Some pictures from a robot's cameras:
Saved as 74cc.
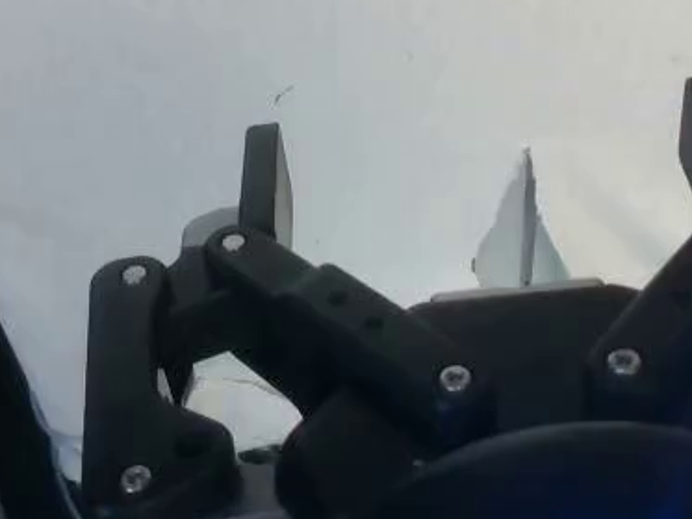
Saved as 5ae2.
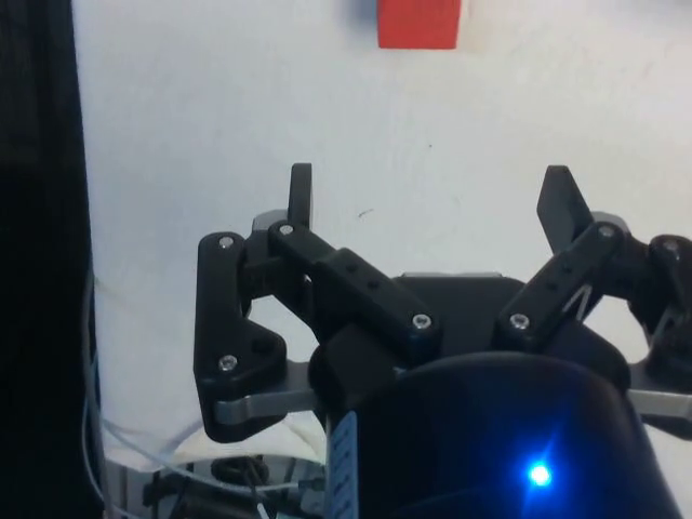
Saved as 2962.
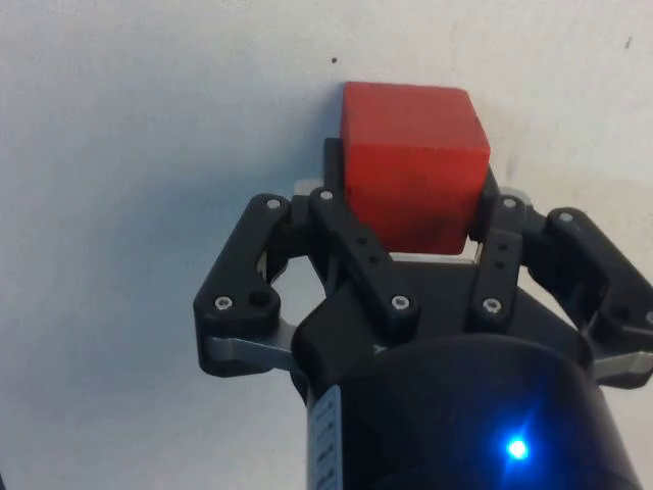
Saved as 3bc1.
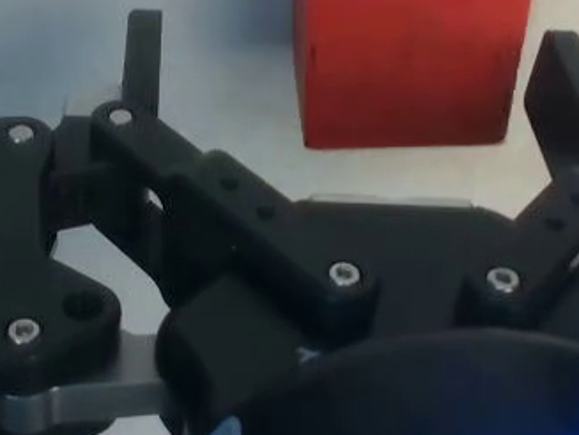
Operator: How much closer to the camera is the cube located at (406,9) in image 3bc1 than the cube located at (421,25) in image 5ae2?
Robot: 17.0 cm.
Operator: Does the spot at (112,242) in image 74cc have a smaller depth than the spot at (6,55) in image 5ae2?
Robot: Nope.
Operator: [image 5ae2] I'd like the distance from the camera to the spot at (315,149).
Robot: Approximately 52.2 cm.
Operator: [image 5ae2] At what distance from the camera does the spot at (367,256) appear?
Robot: Approximately 59.1 cm.
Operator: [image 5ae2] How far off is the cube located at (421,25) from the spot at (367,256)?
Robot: Approximately 23.1 cm.
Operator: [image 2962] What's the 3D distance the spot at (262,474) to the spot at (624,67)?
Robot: Approximately 33.6 cm.
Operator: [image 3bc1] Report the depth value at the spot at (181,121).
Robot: Approximately 31.6 cm.
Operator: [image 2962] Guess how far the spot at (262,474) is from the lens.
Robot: Approximately 43.5 cm.
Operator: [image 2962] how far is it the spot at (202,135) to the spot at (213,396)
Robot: Approximately 17.9 cm.
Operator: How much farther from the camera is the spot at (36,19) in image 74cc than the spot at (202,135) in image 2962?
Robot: 37.0 cm.
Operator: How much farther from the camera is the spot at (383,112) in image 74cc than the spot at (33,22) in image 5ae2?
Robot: 19.2 cm.
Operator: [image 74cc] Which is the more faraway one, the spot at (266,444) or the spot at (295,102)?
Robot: The spot at (266,444).
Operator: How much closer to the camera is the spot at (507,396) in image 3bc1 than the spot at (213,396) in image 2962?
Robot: 26.2 cm.
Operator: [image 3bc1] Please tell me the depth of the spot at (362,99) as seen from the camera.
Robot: Approximately 25.4 cm.
